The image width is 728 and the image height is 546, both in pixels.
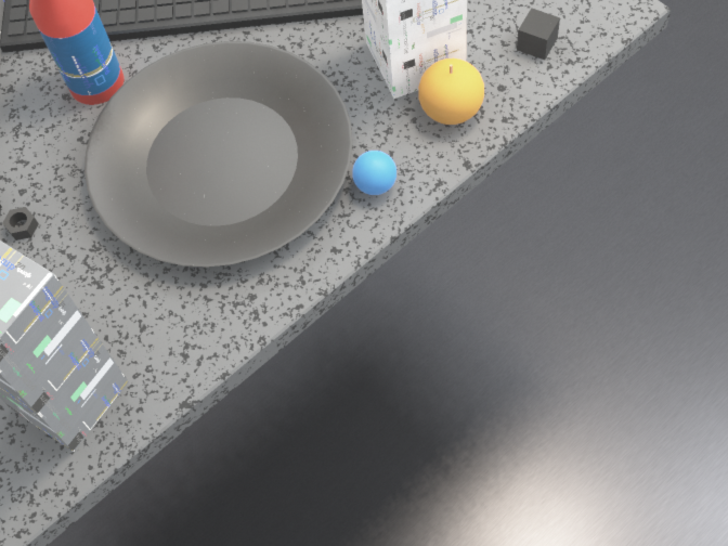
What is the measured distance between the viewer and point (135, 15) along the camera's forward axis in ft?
3.625

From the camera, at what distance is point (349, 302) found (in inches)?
70.10

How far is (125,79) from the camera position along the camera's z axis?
1.086m

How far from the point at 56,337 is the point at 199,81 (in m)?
0.358

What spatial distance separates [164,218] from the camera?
99.8cm

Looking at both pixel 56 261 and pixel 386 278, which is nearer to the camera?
pixel 56 261

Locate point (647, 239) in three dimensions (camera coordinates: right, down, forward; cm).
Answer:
(45.9, -5.4, 179.4)

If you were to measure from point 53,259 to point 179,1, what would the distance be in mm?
299

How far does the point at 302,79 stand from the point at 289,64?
0.021 metres

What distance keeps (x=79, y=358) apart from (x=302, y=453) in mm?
861

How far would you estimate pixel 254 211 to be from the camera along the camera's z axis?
39.28 inches

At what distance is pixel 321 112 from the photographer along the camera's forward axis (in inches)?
40.54

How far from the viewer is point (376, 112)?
1.044 metres

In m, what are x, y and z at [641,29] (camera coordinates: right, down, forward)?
(0.267, -0.234, 1.066)

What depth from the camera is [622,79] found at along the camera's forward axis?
194.7 cm

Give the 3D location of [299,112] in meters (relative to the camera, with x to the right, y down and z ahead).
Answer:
(-0.061, -0.152, 1.040)

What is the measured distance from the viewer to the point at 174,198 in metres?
1.011

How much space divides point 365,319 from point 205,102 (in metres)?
0.760

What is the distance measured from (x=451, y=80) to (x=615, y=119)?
992 millimetres
